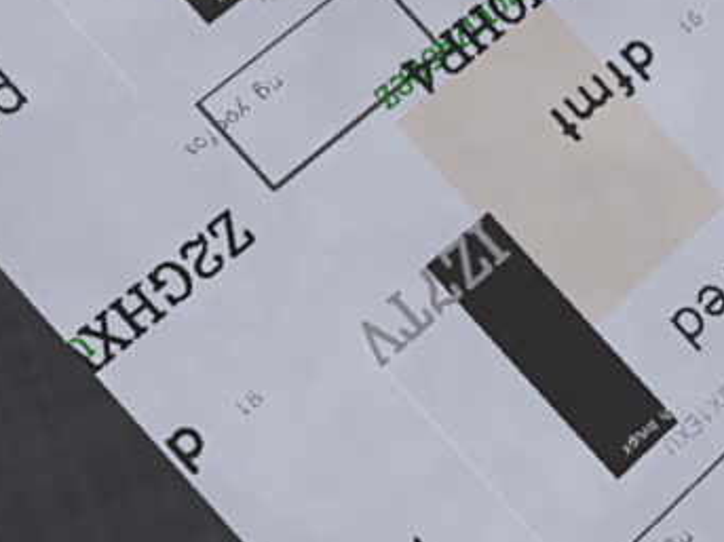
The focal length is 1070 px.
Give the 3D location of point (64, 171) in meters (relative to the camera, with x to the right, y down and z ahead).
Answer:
(-0.060, -0.020, 0.223)

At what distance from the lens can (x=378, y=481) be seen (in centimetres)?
21.3

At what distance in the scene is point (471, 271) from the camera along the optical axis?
0.223 meters

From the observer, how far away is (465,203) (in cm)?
22.6

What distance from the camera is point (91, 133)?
0.225m

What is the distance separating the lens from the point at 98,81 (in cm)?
22.8

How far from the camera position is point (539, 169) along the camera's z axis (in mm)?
229

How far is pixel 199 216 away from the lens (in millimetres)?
223

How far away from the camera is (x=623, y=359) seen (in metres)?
0.221

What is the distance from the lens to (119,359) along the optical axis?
0.215 metres
